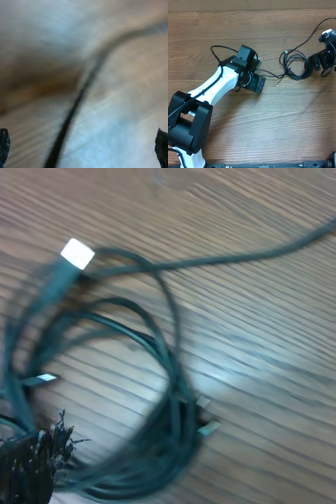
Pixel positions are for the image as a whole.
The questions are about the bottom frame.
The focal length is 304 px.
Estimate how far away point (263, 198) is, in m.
0.225
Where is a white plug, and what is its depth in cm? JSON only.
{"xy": [75, 254], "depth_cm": 21.8}
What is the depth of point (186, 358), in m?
0.200
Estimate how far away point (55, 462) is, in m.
0.093
